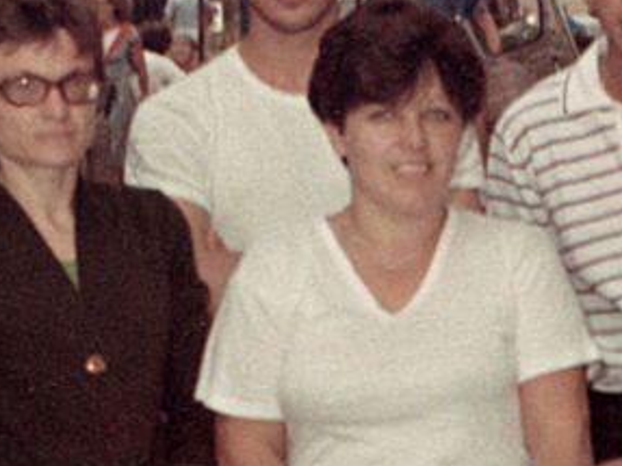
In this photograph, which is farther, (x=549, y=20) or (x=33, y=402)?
(x=549, y=20)

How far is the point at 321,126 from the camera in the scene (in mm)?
5662

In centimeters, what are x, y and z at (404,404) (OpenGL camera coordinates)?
(16, -30, -502)

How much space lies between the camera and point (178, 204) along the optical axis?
5524mm

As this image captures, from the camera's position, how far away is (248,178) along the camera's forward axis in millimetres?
5781

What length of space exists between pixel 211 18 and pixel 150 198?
61.1ft

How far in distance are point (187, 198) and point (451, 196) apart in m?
0.53

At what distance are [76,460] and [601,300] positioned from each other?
1.18 m

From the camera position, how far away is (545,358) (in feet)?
16.7

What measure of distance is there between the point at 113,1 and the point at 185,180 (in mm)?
11844

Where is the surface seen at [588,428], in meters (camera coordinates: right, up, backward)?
(0.51, -0.36, -5.26)

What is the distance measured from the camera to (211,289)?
18.5ft

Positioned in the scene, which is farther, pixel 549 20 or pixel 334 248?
pixel 549 20

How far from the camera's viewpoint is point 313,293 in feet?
16.7

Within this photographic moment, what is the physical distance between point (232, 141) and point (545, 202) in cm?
65

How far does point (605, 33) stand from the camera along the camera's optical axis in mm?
5748

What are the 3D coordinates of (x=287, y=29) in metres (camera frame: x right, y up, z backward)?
(-0.05, 0.42, -5.89)

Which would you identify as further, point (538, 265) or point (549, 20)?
point (549, 20)

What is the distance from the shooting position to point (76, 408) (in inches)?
198

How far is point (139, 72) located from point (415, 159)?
12.6 m

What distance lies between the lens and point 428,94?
199 inches
